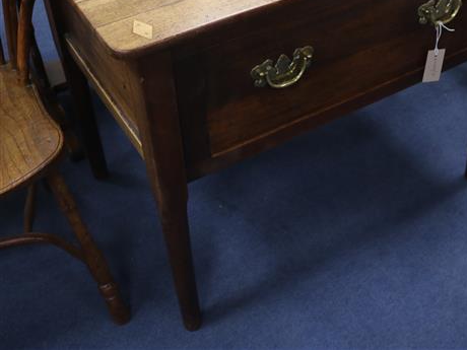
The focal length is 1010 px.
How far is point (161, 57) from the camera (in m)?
1.500
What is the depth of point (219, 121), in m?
1.646
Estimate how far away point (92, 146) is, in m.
2.175
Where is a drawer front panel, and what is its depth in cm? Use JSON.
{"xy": [340, 49], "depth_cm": 171.8}
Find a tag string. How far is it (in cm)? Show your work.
Position in the image: (439, 35)
Edges: (435, 55), (443, 22)
Apparent span = √((443 - 435)² + (55 - 22)²) = 34 px
Physical span ≈ 6.0 cm
Distance = focal length × physical span / apparent span = 1010 × 6.0 / 34 = 178.2 cm
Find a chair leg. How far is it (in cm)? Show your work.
Position in the image: (89, 250)
Edges: (53, 170), (124, 323)
Apparent span = √((124 - 53)² + (323 - 170)²) = 169 px
Physical span ≈ 30.7 cm
Distance = focal length × physical span / apparent span = 1010 × 30.7 / 169 = 183.5 cm
